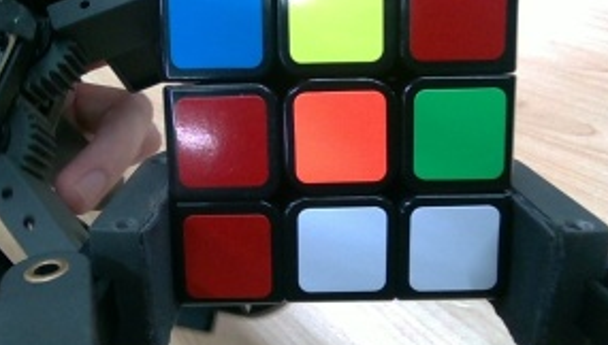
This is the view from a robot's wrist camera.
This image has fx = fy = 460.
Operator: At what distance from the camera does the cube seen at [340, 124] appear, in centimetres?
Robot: approx. 7.5 centimetres
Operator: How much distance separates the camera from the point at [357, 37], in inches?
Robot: approx. 2.8 inches
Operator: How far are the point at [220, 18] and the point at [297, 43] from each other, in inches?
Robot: approx. 0.5 inches
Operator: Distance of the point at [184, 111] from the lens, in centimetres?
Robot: approx. 7.5 centimetres
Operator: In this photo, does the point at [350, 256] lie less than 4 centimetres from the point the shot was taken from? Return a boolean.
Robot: false
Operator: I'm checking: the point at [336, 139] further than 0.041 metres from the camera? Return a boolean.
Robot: true
